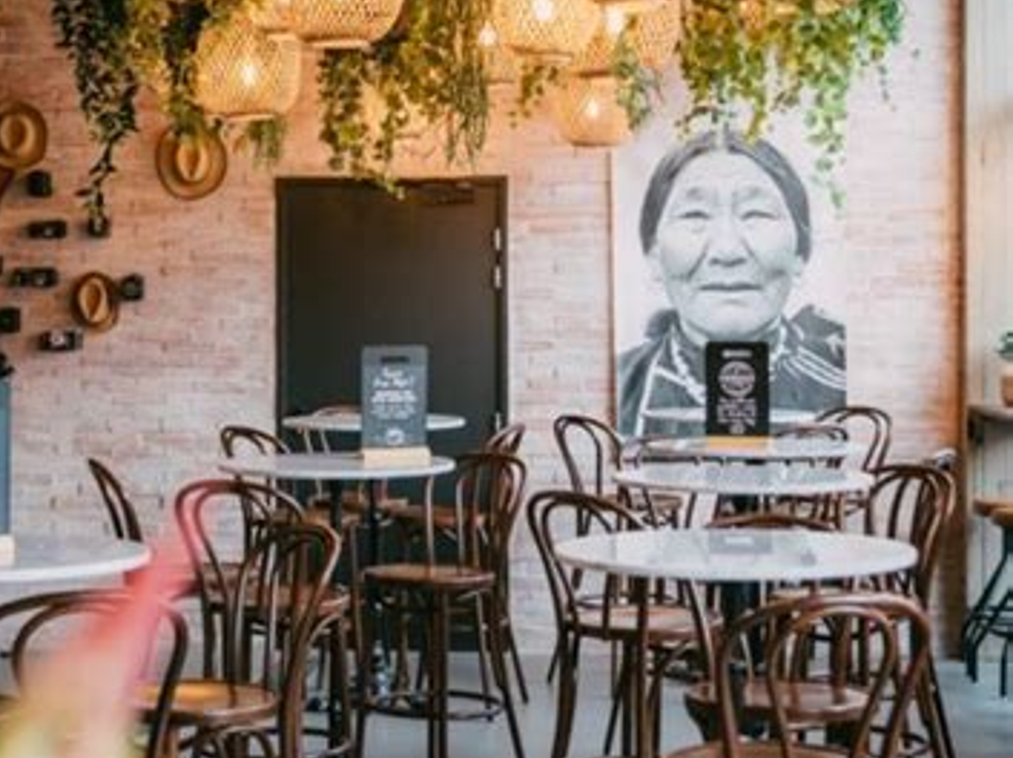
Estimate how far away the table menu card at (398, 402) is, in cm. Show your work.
Edges: (400, 345), (399, 459)
Physical size ~ 37.6 cm
Size in the image = sqrt((400 - 399)**2 + (459 - 345)**2) = 114 px
Focal length ~ 1920 px
Depth = focal length * physical size / size in the image = 1920 * 37.6 / 114 = 633.3 cm
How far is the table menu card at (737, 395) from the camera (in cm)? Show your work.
Edges: (738, 341), (737, 438)
Physical size ~ 34.4 cm
Size in the image = sqrt((738 - 737)**2 + (438 - 341)**2) = 97 px
Depth = focal length * physical size / size in the image = 1920 * 34.4 / 97 = 680.9 cm
